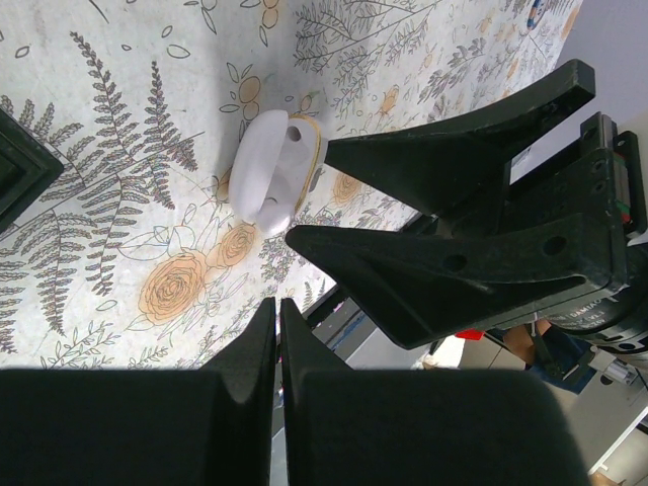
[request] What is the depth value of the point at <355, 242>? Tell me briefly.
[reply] Maybe 0.186 m.
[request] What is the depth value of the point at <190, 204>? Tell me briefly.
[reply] Maybe 0.189 m.
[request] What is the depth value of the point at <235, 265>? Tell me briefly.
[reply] Maybe 0.240 m.
